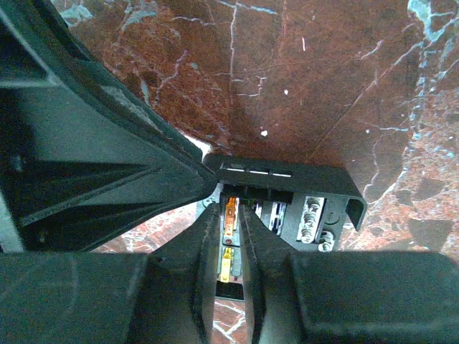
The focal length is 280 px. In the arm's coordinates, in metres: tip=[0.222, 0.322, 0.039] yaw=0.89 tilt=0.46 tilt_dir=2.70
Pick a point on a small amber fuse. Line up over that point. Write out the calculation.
Small amber fuse: pixel (230, 209)
Spot straight below the gripper: (222, 203)
Offset right in the picture ≈ 0.005 m
Offset up in the picture ≈ -0.003 m
Picture right, in the arm's axes = (cos(yaw), sin(yaw)) = (cos(0.89), sin(0.89)) = (0.629, 0.777)
Picture up, in the arm's axes = (-sin(yaw), cos(yaw)) = (-0.777, 0.629)
Move = offset right × picture right + offset up × picture up = 0.005 × (0.629, 0.777) + (-0.003) × (-0.777, 0.629) = (0.005, 0.002) m
Target = tip + move = (0.222, 0.322) + (0.005, 0.002) = (0.227, 0.324) m
Length of the move = √(0.005² + 0.002²) = 0.005 m
Already lined up (within 0.02 m)? 0.005 < 0.02, so yes
